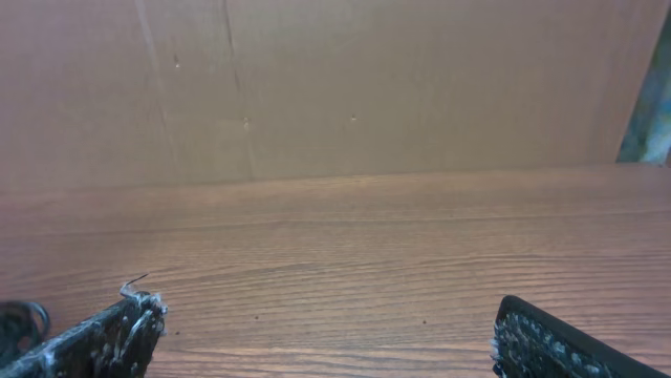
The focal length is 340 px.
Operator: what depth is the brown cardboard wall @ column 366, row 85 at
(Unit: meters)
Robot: Depth: 0.566 m.
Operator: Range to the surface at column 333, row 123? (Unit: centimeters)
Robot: I'd say 59.6 cm.
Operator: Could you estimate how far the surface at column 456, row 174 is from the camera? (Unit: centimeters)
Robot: That's 60.2 cm.
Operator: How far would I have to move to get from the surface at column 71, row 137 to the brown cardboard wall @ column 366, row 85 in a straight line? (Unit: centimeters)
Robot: Just about 55.1 cm.
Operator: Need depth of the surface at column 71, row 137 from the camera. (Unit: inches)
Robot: Close to 24.7 in.
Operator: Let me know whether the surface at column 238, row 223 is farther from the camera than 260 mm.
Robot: Yes
